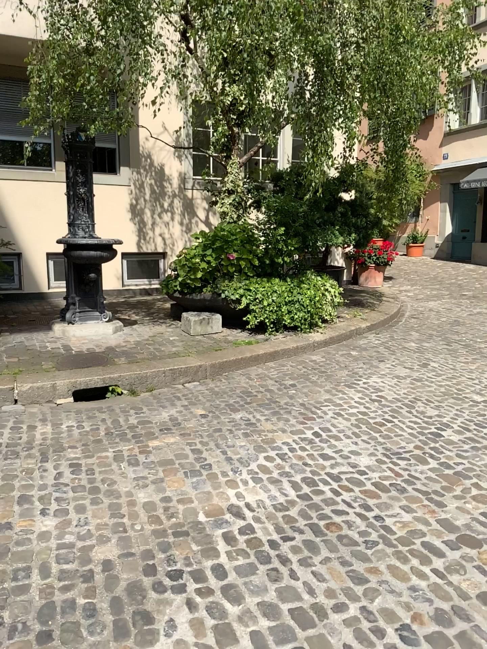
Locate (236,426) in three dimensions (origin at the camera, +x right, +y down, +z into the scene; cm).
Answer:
(-6, 70, 365)

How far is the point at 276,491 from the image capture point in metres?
2.77

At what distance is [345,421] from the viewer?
378 cm

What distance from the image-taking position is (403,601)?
2002 mm

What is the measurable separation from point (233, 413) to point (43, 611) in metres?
2.14

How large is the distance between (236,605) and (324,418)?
1995mm

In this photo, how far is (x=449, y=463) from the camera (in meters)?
3.13

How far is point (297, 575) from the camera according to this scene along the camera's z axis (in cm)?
213

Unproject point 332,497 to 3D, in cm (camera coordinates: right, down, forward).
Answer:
(44, 88, 273)

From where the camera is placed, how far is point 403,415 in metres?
3.91

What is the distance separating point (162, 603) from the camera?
77.0 inches

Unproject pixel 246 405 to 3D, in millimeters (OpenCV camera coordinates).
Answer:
(11, 628, 4094)

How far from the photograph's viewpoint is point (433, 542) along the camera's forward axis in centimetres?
236

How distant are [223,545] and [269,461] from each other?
847 millimetres

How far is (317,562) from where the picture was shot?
2207mm
